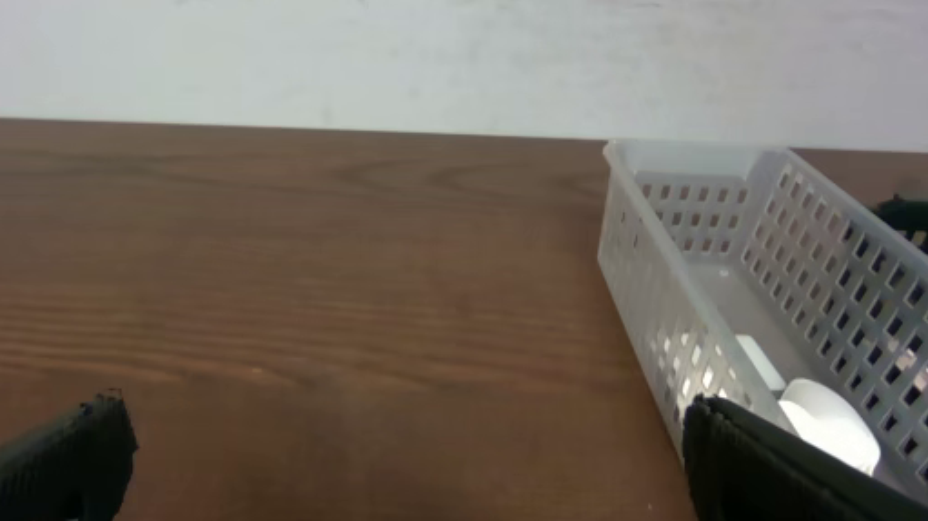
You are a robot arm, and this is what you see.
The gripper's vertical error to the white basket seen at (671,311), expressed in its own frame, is 10 cm down.
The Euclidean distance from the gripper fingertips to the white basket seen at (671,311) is 24 cm.
